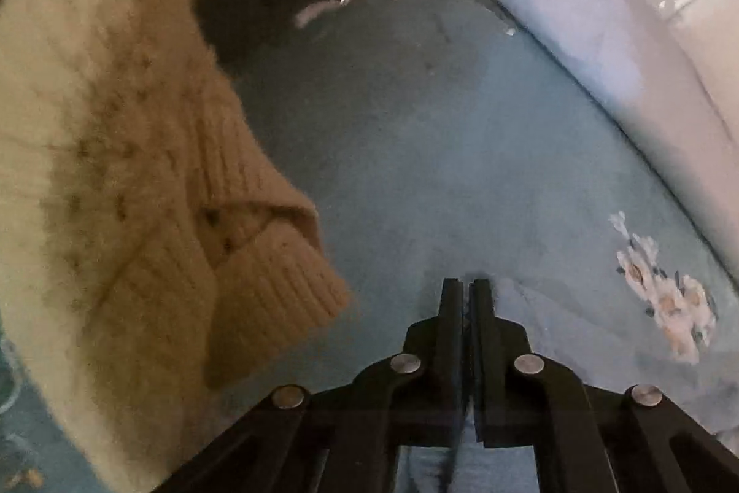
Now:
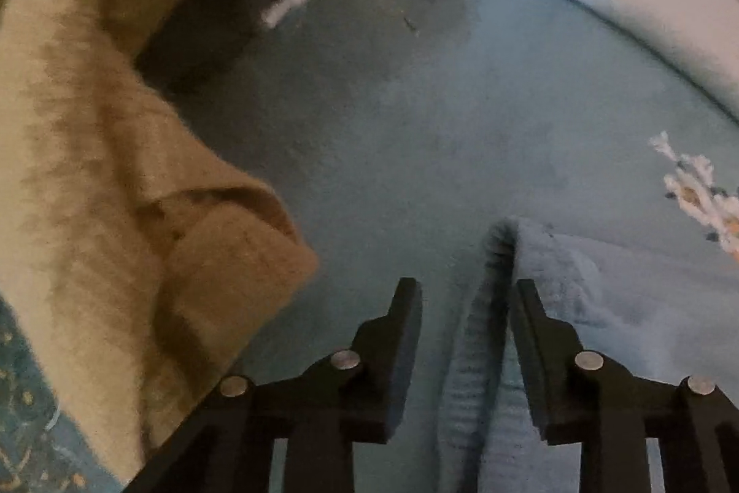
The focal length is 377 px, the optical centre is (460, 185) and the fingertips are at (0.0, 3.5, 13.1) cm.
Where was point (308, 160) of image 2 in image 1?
[324, 179]
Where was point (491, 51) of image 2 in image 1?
[495, 106]
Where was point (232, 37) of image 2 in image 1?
[264, 25]
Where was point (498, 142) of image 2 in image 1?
[492, 197]
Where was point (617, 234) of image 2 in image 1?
[572, 299]
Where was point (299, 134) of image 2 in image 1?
[317, 148]
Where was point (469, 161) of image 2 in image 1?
[466, 211]
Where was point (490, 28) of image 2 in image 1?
[496, 83]
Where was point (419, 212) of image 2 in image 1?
[420, 254]
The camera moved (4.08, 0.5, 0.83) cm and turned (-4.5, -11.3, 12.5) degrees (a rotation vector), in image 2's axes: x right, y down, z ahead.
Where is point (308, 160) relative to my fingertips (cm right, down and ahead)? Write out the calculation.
In image 1: (324, 179)
Lens distortion: small
With the camera's turn undone = (324, 179) rotated by (4.5, 11.3, -12.5) degrees = (401, 171)
Parallax in x = 401 − 308 = 93 px
Pixels from centre = 401 − 460 = -59 px
Depth = (focal length × move right − pixels from centre × move ahead) ÷ parallax = (377 × 4.08 − (-59) × 0.83) ÷ 93 = (1538.16 − (-48.97)) ÷ 93 = 1587.13 ÷ 93 = 17.1 cm
Right of the camera ≈ -7.3 cm
Down from the camera ≈ -1.2 cm
From the fingertips = (right, down, depth) − fingertips = (-7.3, -1.2, 17.1) − (0.0, 3.5, 13.1) = (-7.3, -4.7, 4.0) cm
Between the fingers? no
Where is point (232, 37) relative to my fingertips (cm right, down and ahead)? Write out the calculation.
In image 1: (264, 25)
Lens distortion: too large to triangulate
Estimated depth ≈ 16.5 cm
Right of the camera ≈ -12.3 cm
Down from the camera ≈ -8.0 cm
From the fingertips = (right, down, depth) − fingertips = (-12.3, -8.0, 16.5) − (0.0, 3.5, 13.1) = (-12.3, -11.5, 3.4) cm
Between the fingers? no
